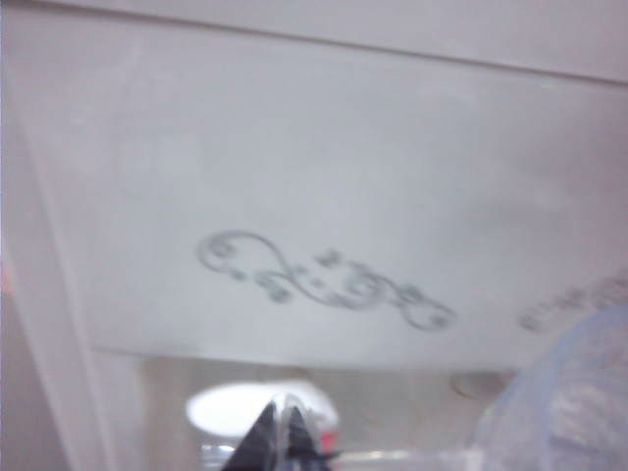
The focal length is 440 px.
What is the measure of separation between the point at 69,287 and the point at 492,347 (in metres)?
0.143

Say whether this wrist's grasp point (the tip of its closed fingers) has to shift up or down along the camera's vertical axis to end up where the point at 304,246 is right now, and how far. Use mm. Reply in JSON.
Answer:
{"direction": "up", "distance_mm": 35}

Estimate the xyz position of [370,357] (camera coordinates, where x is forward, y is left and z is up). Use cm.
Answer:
(16.1, -1.7, -4.4)

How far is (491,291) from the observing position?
149 mm

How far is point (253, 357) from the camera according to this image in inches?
6.13

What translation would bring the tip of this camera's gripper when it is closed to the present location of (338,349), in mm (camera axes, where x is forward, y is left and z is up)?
(62, -15, -2)

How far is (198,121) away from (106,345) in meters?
0.084

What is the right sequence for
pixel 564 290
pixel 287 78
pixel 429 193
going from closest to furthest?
pixel 287 78 → pixel 429 193 → pixel 564 290

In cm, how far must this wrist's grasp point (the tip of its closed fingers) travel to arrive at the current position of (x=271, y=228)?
5.2

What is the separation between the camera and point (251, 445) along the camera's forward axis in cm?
8.1

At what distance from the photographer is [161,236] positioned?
0.410 ft

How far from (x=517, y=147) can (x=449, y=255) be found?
3.7 centimetres

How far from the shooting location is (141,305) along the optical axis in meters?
0.138

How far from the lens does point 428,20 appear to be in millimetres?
101

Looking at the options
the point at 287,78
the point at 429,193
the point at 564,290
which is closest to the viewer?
the point at 287,78

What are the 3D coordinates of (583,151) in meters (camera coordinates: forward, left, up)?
(0.124, -0.072, 0.024)

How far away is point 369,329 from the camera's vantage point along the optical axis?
0.501 ft

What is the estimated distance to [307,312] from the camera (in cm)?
14.6

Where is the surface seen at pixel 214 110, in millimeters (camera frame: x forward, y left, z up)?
(107, 26, 30)

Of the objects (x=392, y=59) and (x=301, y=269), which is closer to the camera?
(x=392, y=59)

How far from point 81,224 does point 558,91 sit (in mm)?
129

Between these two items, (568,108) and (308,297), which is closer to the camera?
(568,108)

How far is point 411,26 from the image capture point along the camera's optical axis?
10.1cm

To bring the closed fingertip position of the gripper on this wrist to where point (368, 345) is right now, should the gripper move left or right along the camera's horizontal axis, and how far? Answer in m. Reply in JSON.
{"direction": "right", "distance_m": 0.025}

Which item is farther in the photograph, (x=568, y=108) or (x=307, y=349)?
(x=307, y=349)

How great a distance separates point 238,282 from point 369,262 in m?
0.040
